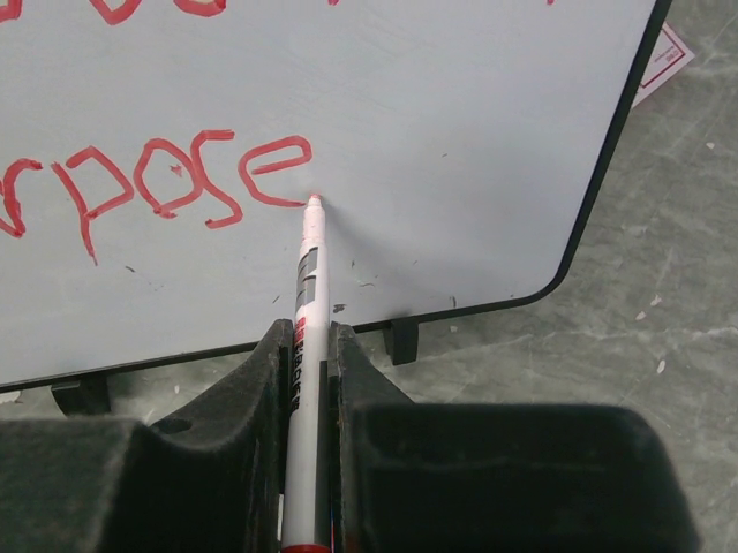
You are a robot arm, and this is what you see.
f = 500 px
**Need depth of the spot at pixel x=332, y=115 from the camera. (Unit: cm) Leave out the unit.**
17.2

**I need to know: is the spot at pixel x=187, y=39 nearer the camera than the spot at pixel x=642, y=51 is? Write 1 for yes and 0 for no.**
1

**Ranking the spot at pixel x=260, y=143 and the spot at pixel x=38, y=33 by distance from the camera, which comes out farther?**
spot at pixel x=260, y=143

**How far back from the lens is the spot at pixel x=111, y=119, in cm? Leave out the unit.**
15.5

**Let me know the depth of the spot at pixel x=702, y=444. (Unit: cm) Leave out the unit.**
30.2

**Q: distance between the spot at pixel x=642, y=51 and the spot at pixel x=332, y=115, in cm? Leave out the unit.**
11.3

